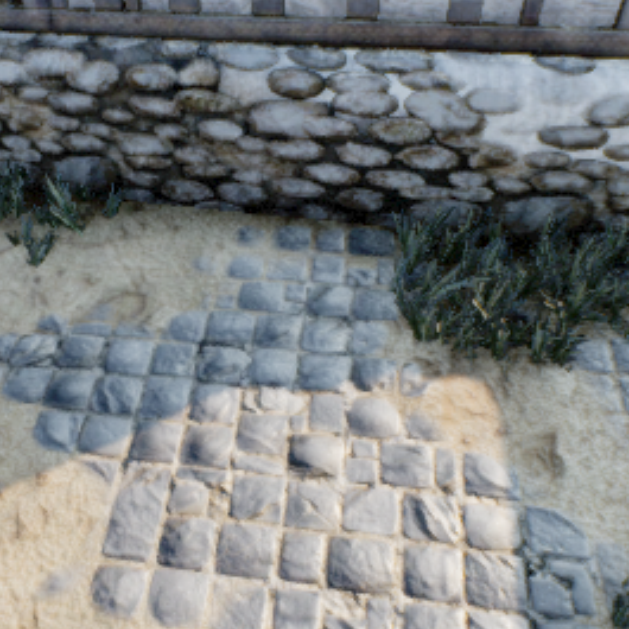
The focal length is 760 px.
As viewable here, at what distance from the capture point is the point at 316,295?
4195 mm

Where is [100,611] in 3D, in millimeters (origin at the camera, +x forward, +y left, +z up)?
(2905, 868, -1197)

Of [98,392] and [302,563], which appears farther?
[98,392]

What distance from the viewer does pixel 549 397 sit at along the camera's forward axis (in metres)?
3.77

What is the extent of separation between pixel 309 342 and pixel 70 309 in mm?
1337

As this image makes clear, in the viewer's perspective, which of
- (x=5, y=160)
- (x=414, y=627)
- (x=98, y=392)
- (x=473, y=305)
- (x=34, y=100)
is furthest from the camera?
(x=5, y=160)

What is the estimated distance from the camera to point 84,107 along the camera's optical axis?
4.29 metres

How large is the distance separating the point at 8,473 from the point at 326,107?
246 cm

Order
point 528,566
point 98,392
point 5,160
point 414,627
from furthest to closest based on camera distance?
point 5,160 → point 98,392 → point 528,566 → point 414,627

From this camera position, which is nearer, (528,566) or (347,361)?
(528,566)

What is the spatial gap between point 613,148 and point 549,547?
6.62ft

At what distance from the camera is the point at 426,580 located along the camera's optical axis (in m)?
3.09

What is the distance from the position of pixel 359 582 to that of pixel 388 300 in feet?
5.31

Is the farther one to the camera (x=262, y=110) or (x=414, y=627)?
(x=262, y=110)

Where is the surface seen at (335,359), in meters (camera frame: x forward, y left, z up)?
(3.88, -0.08, -0.23)

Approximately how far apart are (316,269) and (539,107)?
1.36 meters

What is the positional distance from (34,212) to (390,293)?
2280 millimetres

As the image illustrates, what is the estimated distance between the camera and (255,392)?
3.71m

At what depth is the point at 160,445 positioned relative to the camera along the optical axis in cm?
347

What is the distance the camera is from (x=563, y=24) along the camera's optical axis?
3.89 metres

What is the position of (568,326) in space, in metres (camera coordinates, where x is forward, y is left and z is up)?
(4.09, -1.24, -0.07)

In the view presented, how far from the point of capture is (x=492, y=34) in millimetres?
3908

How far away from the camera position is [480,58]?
13.0 feet
